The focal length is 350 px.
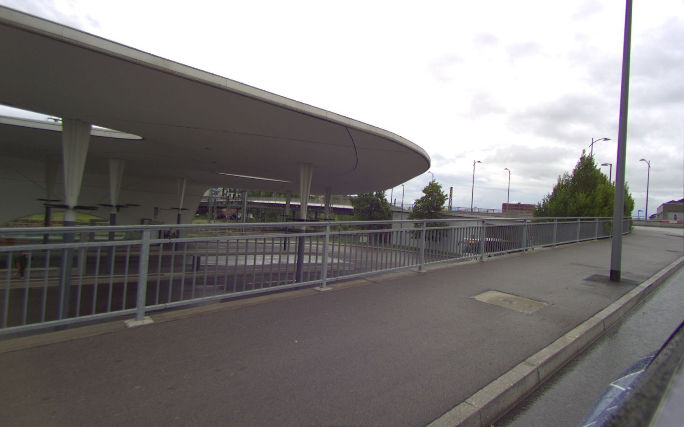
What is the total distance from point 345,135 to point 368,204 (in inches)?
1825

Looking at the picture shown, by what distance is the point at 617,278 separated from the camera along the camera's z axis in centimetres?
688

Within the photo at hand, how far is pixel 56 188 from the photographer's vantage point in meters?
35.3

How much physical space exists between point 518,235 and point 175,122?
1084cm

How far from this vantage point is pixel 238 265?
89.9 feet

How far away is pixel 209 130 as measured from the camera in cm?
1206

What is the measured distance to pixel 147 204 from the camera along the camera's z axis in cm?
4081

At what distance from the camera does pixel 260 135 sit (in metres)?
12.6

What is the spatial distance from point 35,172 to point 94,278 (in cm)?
2293

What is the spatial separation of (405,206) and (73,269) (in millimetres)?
50931

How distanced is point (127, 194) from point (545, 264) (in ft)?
138

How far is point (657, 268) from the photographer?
327 inches

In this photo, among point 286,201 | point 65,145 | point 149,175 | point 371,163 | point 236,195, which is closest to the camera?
point 65,145

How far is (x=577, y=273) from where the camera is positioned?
24.1ft

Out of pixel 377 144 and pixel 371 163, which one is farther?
pixel 371 163

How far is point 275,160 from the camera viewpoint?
1747 centimetres

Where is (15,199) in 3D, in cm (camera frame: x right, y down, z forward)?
(-3051, -95, 3350)

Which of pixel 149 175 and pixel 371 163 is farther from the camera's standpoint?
pixel 149 175

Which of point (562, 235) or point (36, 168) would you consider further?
point (36, 168)

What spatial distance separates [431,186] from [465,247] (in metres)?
48.5

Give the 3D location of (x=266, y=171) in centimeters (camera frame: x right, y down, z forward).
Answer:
(-450, -234, 2249)

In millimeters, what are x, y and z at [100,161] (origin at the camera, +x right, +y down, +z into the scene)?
(-15666, -3067, 23406)

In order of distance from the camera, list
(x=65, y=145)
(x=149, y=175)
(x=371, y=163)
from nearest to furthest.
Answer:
(x=65, y=145) → (x=371, y=163) → (x=149, y=175)
